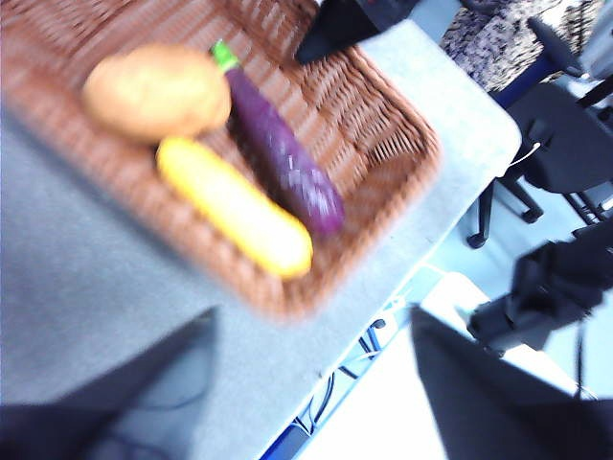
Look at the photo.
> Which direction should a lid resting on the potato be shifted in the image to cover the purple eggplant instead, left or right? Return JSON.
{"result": "right"}
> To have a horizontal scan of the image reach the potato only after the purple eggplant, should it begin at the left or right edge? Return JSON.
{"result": "right"}
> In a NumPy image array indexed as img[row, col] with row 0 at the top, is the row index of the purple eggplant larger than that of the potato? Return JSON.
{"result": "yes"}
